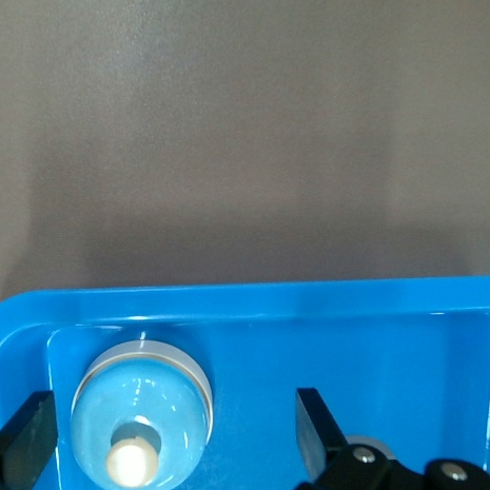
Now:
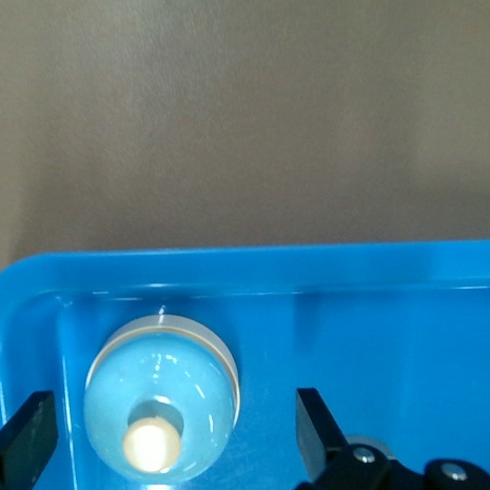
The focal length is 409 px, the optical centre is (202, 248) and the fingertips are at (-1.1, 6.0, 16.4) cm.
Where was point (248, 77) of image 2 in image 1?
[220, 126]
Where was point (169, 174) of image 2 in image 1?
[148, 213]
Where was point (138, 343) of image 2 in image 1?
[120, 368]
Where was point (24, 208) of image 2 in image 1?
[14, 243]
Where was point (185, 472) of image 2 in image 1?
[164, 485]
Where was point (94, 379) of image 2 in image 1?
[80, 401]
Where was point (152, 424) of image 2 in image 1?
[133, 444]
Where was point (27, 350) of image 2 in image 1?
[18, 375]
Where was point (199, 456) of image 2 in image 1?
[176, 470]
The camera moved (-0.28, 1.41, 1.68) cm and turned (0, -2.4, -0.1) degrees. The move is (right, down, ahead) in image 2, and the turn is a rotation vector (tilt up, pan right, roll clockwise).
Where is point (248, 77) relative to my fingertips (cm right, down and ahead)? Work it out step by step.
In image 1: (220, 126)
Lens distortion: small
Corrected for the turn = (220, 126) rotated by (0, 2.4, 0.1) degrees = (237, 126)
Parallax in y = 126 - 77 = 49 px
Pixels from centre = 126 - 248 = -122 px
Depth = (focal length * move down - pixels from centre * move ahead) / parallax = (409 * 1.41 - (-122) * 1.68) / 49 = (576.69 - (-204.96)) / 49 = 781.65 / 49 = 16.0 cm
Right of the camera = (x - centre x) * depth / focal length = (248 - 202) * 16.0 / 409 = 1.8 cm
Down from the camera = (y - centre y) * depth / focal length = (77 - 248) * 16.0 / 409 = -6.7 cm
From the fingertips = (right, down, depth) - fingertips = (1.8, -6.7, 16.0) - (-1.1, 6.0, 16.4) = (2.9, -12.7, -0.4) cm
Would the fingertips close on that exact spot? no
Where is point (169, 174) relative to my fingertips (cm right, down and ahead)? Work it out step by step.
In image 1: (148, 213)
Lens distortion: small
Corrected for the turn = (148, 213) rotated by (0, 2.4, 0.1) degrees = (165, 213)
Parallax in y = 213 - 174 = 39 px
Pixels from centre = 213 - 248 = -35 px
Depth = (focal length * move down - pixels from centre * move ahead) / parallax = (409 * 1.41 - (-35) * 1.68) / 39 = (576.69 - (-58.8)) / 39 = 635.49 / 39 = 16.3 cm
Right of the camera = (x - centre x) * depth / focal length = (169 - 202) * 16.3 / 409 = -1.3 cm
Down from the camera = (y - centre y) * depth / focal length = (174 - 248) * 16.3 / 409 = -2.9 cm
From the fingertips = (right, down, depth) - fingertips = (-1.3, -2.9, 16.3) - (-1.1, 6.0, 16.4) = (-0.2, -8.9, -0.1) cm
Would the fingertips close on that exact spot? no
